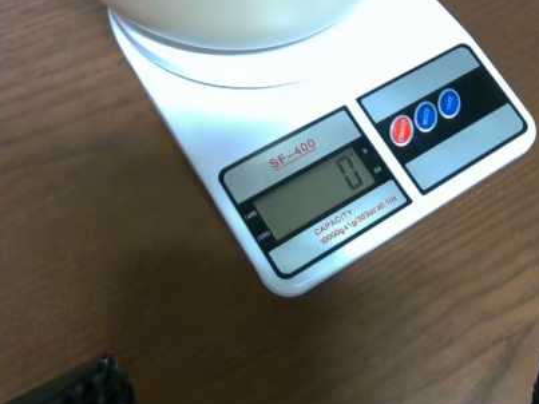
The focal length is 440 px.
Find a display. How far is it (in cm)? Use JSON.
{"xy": [324, 186], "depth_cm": 19.0}
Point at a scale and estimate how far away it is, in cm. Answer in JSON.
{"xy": [341, 127], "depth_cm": 19.7}
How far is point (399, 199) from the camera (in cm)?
19.2
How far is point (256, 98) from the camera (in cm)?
19.7
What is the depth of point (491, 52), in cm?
24.3
